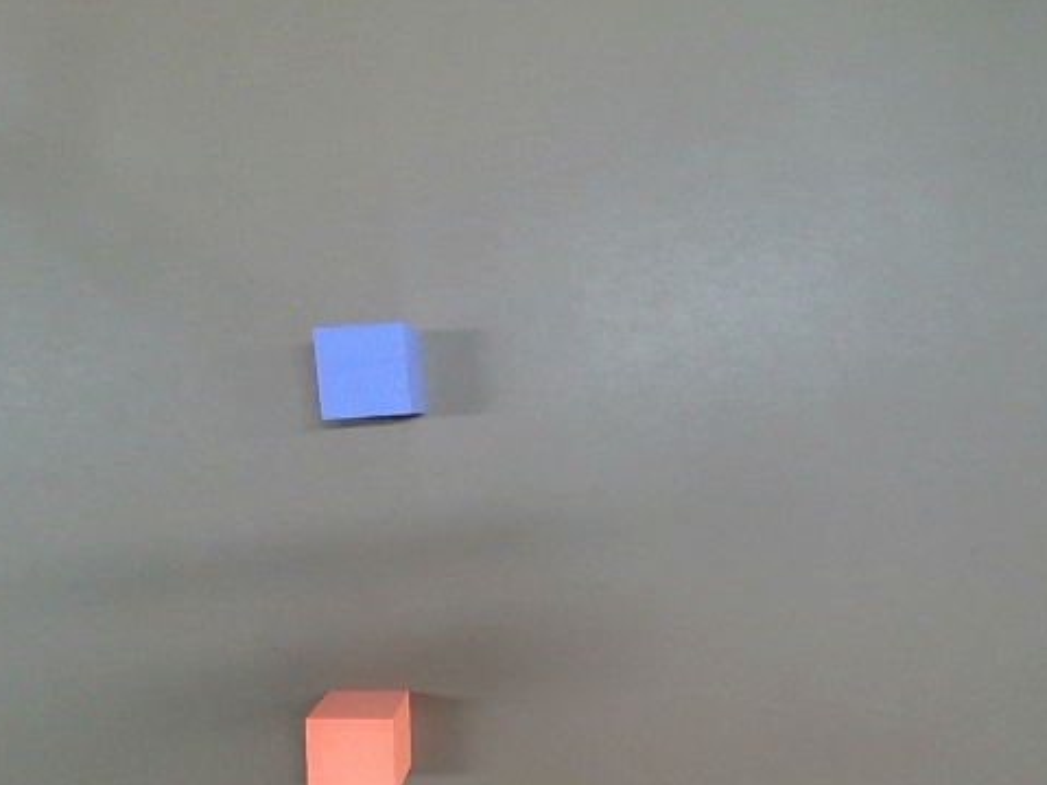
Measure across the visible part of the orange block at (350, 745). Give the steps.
Actual size ≈ 7.1 cm
Opposite edges: (307, 745), (409, 745)
Apparent size = 409 - 307 = 102 px
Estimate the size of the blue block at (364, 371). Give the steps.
Actual size ≈ 6.6 cm
Opposite edges: (318, 375), (420, 368)
Apparent size = √((420 - 318)² + (375 - 368)²) = 102 px
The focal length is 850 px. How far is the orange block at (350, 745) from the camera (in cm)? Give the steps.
Distance = focal length × actual size / apparent size = 850 × 7.1 / 102 = 59.2 cm
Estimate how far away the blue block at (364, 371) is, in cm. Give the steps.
Distance = focal length × actual size / apparent size = 850 × 6.6 / 102 = 55.0 cm
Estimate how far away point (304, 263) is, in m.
0.603
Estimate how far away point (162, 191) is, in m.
0.597
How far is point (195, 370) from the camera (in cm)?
61.4
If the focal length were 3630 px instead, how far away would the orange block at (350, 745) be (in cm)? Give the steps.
Distance = focal length × actual size / apparent size = 3630 × 7.1 / 102 = 252.7 cm
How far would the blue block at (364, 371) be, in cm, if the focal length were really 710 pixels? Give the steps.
Distance = focal length × actual size / apparent size = 710 × 6.6 / 102 = 45.9 cm
